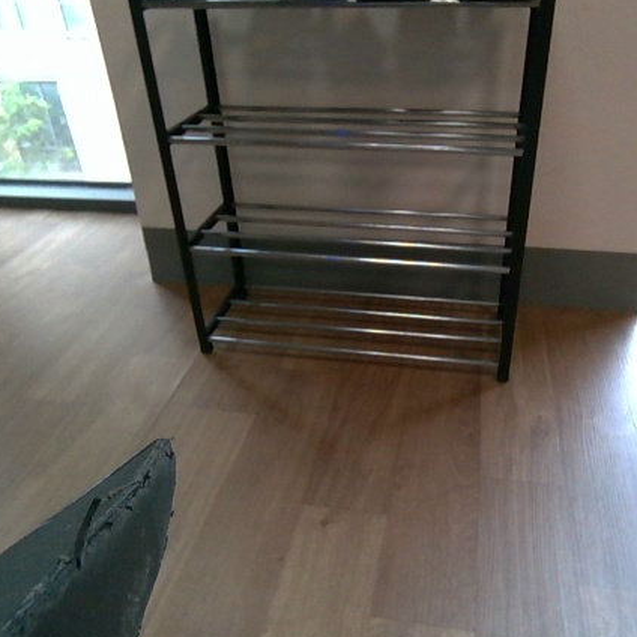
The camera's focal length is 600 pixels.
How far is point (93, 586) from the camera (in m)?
0.07
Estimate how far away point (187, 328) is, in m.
1.07
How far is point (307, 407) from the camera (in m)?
0.89
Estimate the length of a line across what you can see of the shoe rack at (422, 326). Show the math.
Physical size: about 56.6 cm
Edges: (163, 169), (534, 169)
Size in the image = 534 - 163 = 371 px
